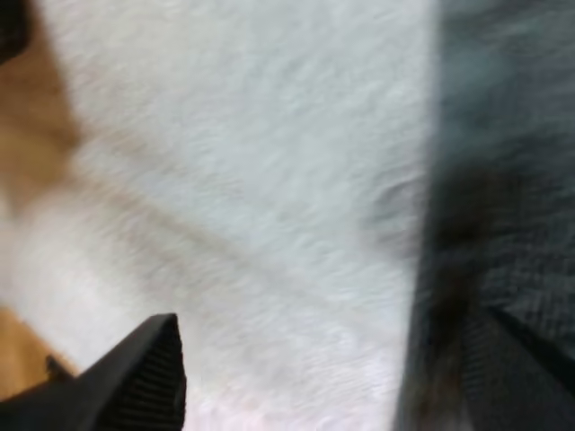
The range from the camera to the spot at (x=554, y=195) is 13.3 centimeters.
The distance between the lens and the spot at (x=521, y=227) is 14.1 centimeters.
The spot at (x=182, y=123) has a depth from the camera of 22.4 centimeters.
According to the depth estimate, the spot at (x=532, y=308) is 14.5 centimeters from the camera.
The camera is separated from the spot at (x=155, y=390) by 9.3 centimeters.
